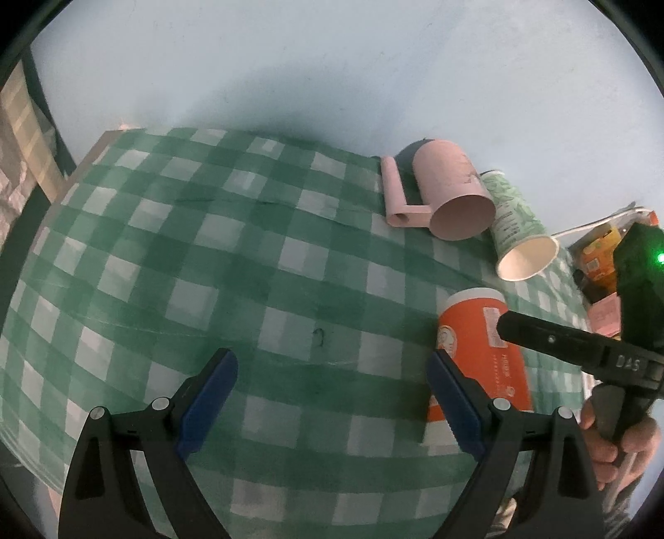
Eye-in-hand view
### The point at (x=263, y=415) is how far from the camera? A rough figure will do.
14 cm

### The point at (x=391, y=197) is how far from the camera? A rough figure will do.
23 cm

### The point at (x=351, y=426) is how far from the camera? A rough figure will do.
15 cm

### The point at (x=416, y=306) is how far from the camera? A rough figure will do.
21 cm

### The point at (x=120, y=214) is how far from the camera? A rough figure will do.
16 cm

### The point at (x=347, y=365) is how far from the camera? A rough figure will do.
17 cm

